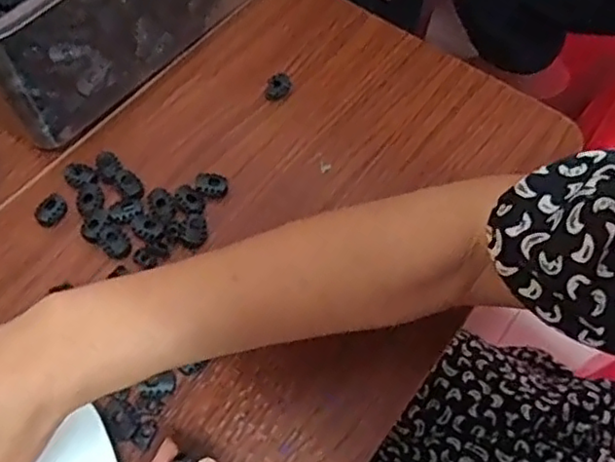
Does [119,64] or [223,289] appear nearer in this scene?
[223,289]

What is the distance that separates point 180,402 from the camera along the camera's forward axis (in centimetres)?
38.2

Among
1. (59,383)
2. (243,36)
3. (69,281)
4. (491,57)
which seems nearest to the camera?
(59,383)

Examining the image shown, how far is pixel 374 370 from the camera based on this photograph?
40.0cm

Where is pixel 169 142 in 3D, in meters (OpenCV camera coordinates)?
(-0.099, -0.063, 0.462)

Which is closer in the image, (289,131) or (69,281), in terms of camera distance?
(69,281)

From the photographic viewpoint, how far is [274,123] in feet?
1.564

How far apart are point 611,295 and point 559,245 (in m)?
0.028

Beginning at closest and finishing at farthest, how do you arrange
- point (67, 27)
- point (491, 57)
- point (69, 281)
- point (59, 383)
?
point (59, 383) → point (69, 281) → point (67, 27) → point (491, 57)

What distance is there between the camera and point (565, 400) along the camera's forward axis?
492 mm

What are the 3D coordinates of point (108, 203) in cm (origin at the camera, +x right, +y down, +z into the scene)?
(-13.3, -1.9, 42.9)

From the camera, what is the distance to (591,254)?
26.8cm

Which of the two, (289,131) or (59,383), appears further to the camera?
(289,131)

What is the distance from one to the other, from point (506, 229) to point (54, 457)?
26.7cm

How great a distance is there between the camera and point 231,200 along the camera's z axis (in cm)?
44.2

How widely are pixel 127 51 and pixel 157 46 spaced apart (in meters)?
0.023

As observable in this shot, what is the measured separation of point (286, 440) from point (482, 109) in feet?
0.931

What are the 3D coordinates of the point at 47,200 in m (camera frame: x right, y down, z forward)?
(-0.173, -0.020, 0.422)

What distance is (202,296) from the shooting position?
0.301 metres

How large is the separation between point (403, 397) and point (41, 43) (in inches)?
13.49

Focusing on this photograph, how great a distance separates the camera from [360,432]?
1.249 feet

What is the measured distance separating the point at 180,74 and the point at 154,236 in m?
0.149

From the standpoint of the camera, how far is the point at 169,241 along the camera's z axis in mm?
421
